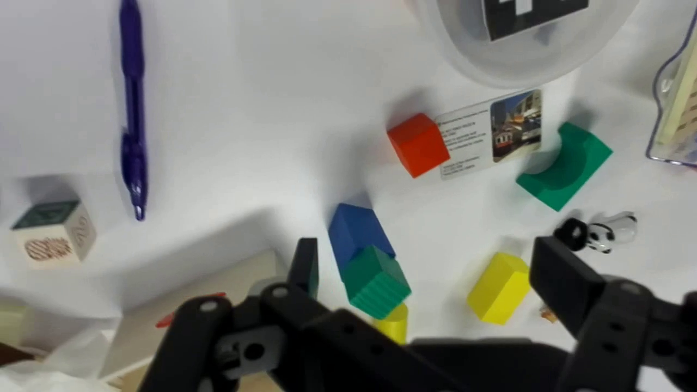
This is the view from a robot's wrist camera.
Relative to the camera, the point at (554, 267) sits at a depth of 5.6 in.
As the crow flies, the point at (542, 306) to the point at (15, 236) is 17.9 in.
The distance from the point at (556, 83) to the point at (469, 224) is 5.1 in.
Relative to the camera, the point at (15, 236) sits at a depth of 9.5 in.
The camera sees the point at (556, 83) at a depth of 11.6 in.
